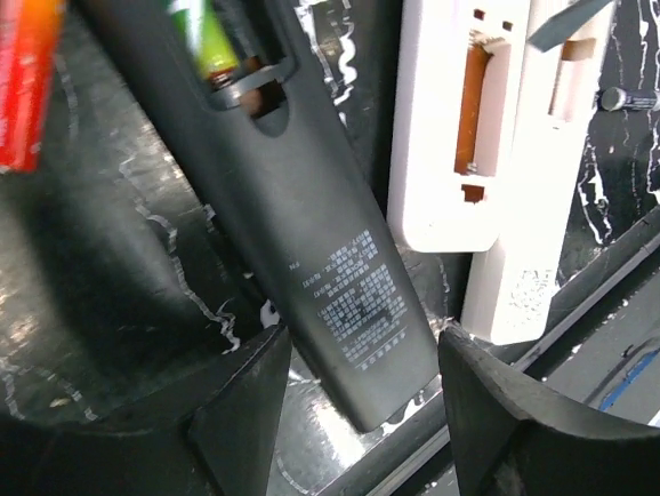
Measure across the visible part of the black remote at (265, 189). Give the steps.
Physical size ~ 4.4 cm
Endpoints: (218, 220), (348, 138)
Size in the image = sqrt((348 - 218)**2 + (220 - 138)**2) = 154 px
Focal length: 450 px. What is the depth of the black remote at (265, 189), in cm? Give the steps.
Distance from the camera = focal length * physical size / size in the image = 450 * 4.4 / 154 = 12.9 cm
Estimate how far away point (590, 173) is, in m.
0.225
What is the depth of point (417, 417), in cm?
21.7
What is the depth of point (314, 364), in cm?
15.0
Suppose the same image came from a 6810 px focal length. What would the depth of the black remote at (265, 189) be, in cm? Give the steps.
Distance from the camera = focal length * physical size / size in the image = 6810 * 4.4 / 154 = 194.6 cm
